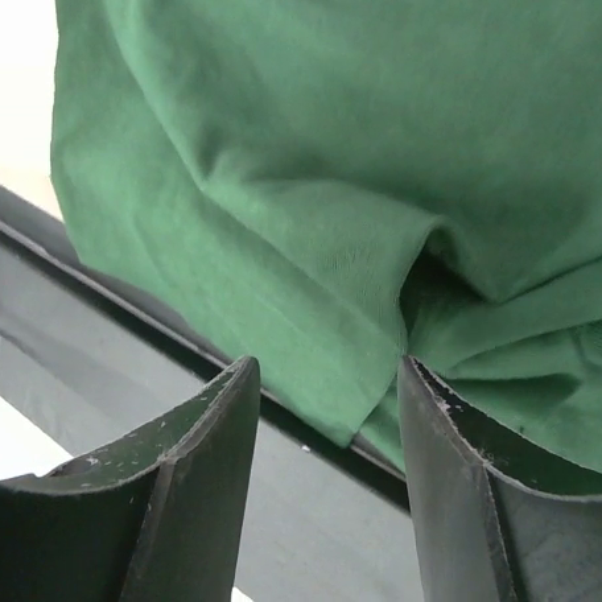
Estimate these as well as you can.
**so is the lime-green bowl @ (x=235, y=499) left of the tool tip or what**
I can't spot any lime-green bowl.

